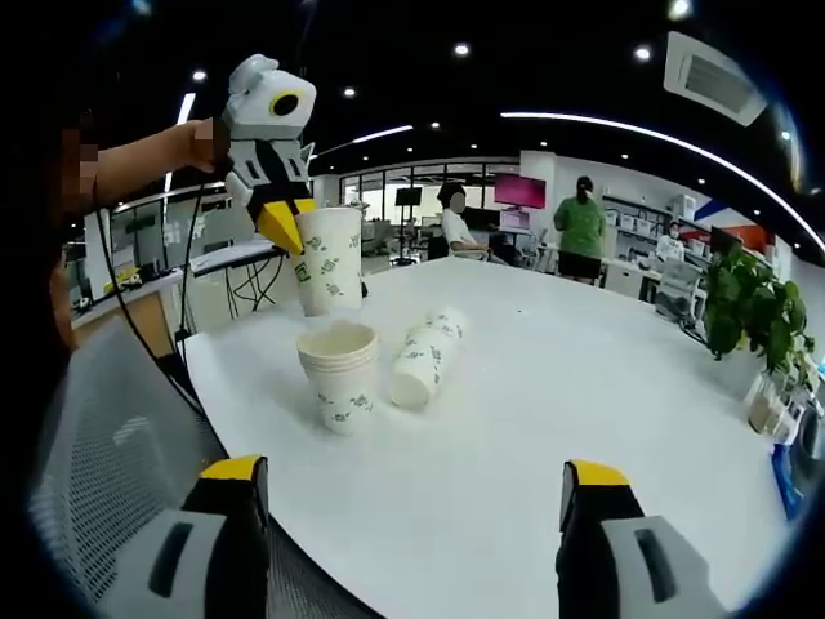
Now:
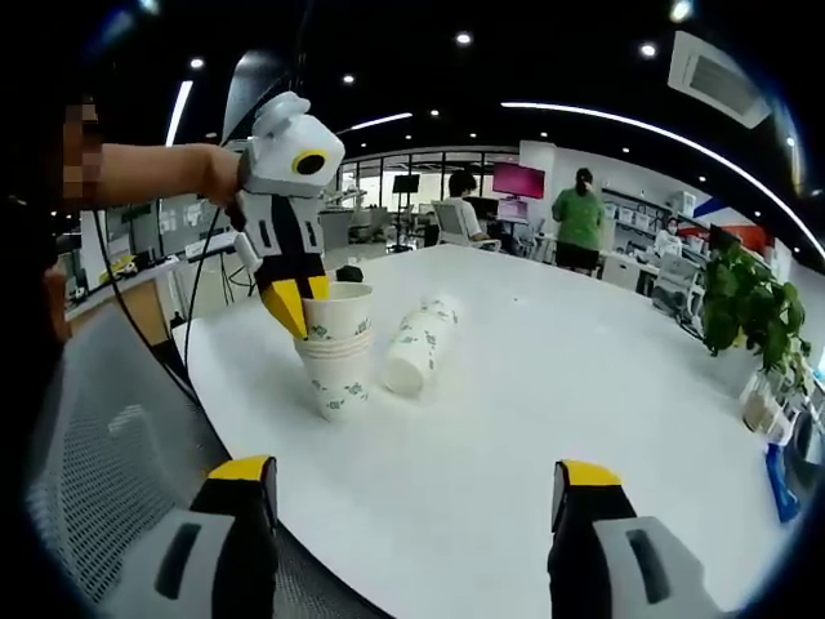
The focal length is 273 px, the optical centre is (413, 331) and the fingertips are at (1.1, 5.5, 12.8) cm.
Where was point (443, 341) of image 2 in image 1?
[448, 355]
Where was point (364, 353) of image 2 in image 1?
[368, 367]
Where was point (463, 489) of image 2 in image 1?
[469, 498]
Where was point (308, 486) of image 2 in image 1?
[310, 497]
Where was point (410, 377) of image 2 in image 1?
[416, 391]
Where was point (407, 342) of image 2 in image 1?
[413, 357]
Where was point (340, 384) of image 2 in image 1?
[346, 397]
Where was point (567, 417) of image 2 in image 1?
[573, 423]
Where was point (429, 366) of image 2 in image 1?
[435, 381]
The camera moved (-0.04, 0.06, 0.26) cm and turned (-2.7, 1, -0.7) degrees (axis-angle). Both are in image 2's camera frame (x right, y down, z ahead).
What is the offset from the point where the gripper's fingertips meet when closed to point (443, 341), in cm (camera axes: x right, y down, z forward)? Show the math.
Match in image 1: (448, 355)
Lens distortion: small
Corrected for the turn = (448, 355) rotated by (2.7, -1, 0.7) degrees = (443, 342)
Shift in y = 342 - 341 = 1 px, too small to triangulate
Estimated depth ~ 30.6 cm
Right of the camera = (x - centre x) * depth / focal length = (443 - 413) * 30.6 / 273 = 3.4 cm
Down from the camera = (y - centre y) * depth / focal length = (341 - 331) * 30.6 / 273 = 1.1 cm
From the fingertips = (right, down, depth) - fingertips = (3.4, 1.1, 30.6) - (1.1, 5.5, 12.8) = (2.3, -4.4, 17.8) cm
Between the fingers? no
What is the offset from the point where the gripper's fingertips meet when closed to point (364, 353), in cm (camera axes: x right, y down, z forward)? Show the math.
Match in image 1: (368, 367)
Lens distortion: small
Corrected for the turn = (368, 367) rotated by (2.7, -1, 0.7) degrees = (363, 353)
Shift in x = 363 - 364 = -1 px, too small to triangulate
Estimated depth ~ 23.5 cm
Right of the camera = (x - centre x) * depth / focal length = (364 - 413) * 23.5 / 273 = -4.2 cm
Down from the camera = (y - centre y) * depth / focal length = (353 - 331) * 23.5 / 273 = 1.9 cm
From the fingertips = (right, down, depth) - fingertips = (-4.2, 1.9, 23.5) - (1.1, 5.5, 12.8) = (-5.3, -3.6, 10.7) cm
Between the fingers? no
